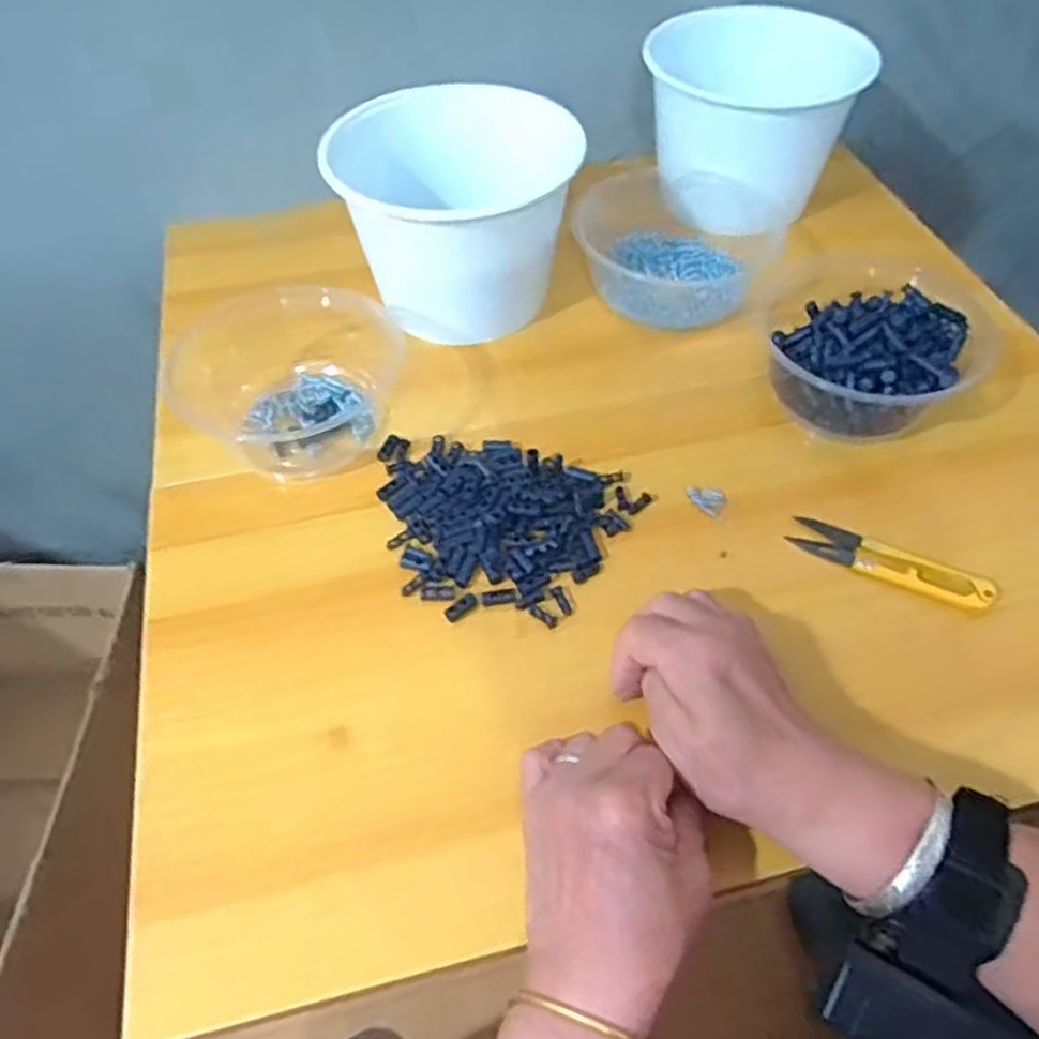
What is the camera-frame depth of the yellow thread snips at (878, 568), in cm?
43.5
